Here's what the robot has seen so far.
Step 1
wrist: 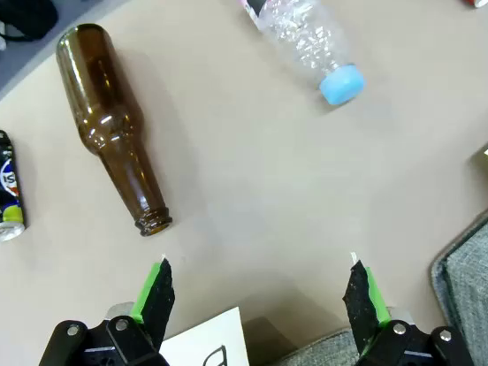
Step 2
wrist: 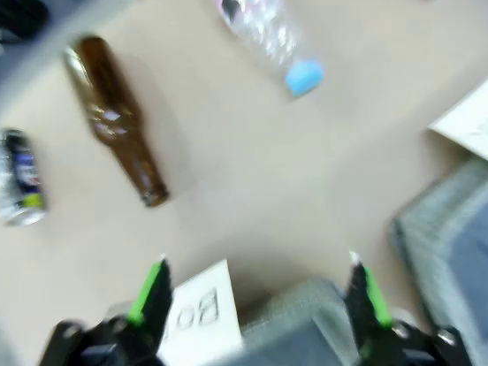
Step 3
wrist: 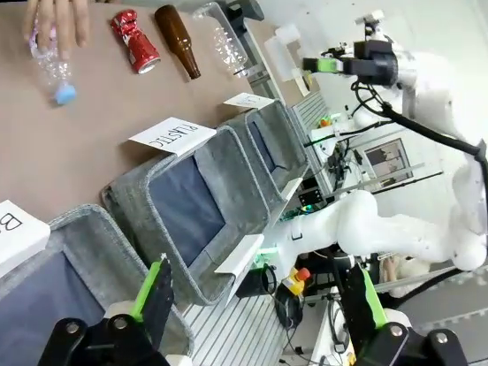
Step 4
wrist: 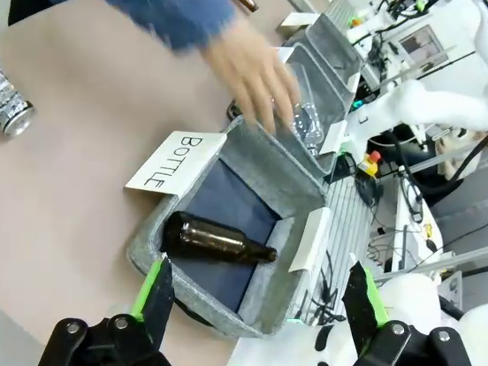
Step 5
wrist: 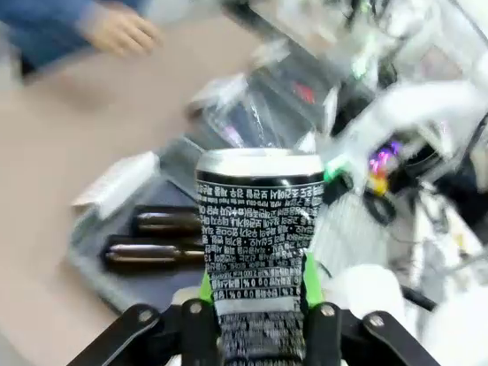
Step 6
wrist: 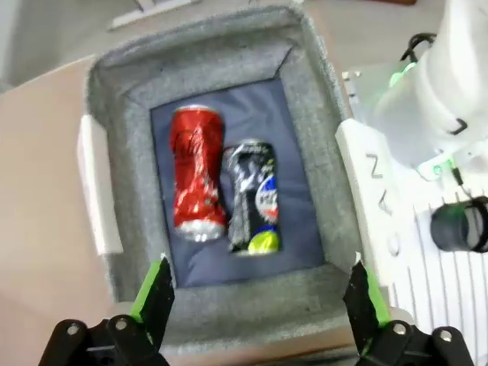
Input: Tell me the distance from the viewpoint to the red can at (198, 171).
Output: Roughly 300 millimeters.
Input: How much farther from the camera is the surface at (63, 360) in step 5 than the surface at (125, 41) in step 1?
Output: 73 millimeters.
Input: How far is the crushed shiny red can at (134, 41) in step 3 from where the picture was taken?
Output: Roughly 552 millimeters.
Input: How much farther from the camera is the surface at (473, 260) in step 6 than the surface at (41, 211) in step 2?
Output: 115 millimeters.
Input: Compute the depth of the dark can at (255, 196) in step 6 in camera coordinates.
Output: Roughly 295 millimeters.
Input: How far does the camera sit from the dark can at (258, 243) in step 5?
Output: Roughly 109 millimeters.
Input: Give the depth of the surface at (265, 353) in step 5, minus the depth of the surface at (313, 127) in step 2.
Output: -184 millimeters.
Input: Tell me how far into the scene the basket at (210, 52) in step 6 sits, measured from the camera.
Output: Roughly 327 millimeters.
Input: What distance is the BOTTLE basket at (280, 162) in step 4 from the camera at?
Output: Roughly 545 millimeters.
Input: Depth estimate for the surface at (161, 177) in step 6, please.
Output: Roughly 350 millimeters.
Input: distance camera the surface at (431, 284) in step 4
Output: Roughly 440 millimeters.
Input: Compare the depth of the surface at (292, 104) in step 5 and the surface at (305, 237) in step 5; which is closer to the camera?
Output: The surface at (305, 237) in step 5.
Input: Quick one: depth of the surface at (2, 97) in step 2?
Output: Roughly 1393 millimeters.
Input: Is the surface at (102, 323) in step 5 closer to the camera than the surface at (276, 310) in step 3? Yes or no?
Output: Yes.
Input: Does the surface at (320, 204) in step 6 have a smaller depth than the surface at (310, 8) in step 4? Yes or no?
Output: Yes.
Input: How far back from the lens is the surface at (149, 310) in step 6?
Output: Roughly 108 millimeters.
